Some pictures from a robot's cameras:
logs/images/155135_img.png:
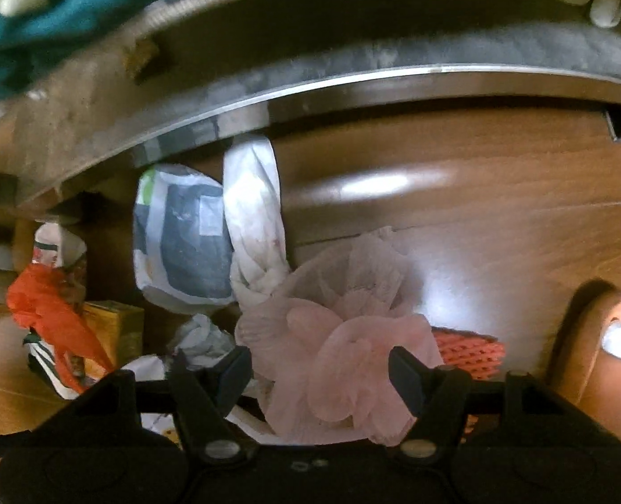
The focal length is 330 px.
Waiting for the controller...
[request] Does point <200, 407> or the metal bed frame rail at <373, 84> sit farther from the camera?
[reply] the metal bed frame rail at <373, 84>
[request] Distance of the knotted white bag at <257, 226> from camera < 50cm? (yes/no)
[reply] yes
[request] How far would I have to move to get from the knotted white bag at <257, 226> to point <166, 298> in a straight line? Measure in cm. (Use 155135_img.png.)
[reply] 8.6cm
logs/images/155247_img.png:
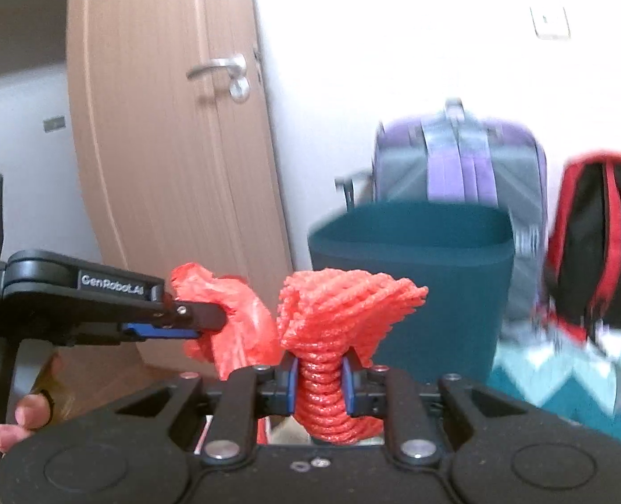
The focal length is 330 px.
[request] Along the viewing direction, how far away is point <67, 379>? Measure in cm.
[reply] 120.8cm
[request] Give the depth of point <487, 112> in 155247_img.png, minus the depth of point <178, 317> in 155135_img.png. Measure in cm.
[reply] 30.2cm
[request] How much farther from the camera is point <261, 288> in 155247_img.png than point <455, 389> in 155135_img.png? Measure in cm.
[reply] 86.7cm
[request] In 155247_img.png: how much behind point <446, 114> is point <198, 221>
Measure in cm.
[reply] 46.1cm
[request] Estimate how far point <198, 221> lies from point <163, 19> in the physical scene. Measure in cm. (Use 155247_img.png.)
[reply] 63.1cm
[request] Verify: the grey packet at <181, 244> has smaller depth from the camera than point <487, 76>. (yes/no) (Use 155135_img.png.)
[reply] no
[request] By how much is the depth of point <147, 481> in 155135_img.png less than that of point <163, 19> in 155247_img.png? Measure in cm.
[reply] 67.2cm
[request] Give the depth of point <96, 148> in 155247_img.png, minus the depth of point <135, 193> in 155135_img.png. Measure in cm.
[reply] 63.1cm
